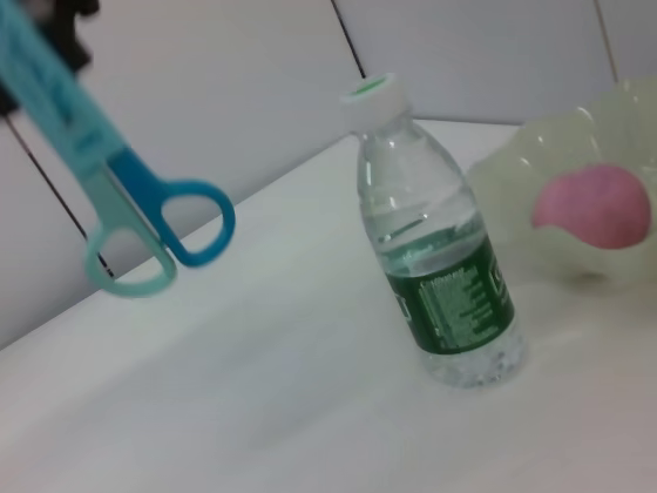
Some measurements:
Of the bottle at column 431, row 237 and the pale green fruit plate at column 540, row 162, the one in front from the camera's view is the bottle.
